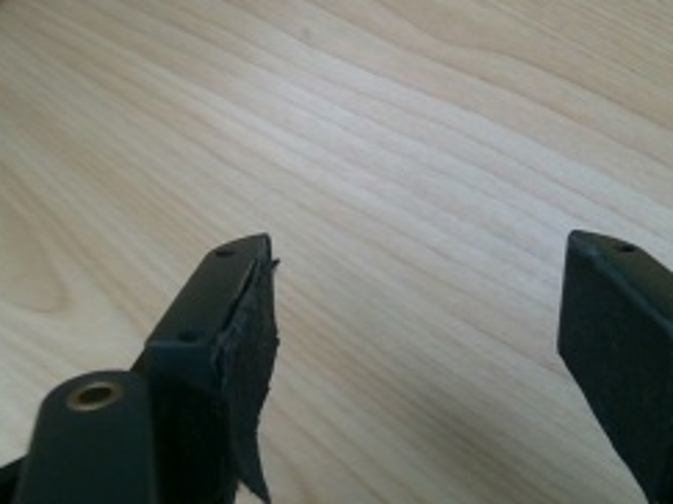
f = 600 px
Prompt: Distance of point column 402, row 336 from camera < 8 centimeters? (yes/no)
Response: no

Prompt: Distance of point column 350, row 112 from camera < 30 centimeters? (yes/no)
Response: yes

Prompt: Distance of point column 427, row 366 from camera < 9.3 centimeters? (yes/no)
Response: no

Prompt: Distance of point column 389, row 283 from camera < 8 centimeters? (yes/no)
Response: no

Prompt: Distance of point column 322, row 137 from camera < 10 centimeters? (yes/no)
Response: no

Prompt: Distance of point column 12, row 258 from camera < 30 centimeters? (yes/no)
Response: yes

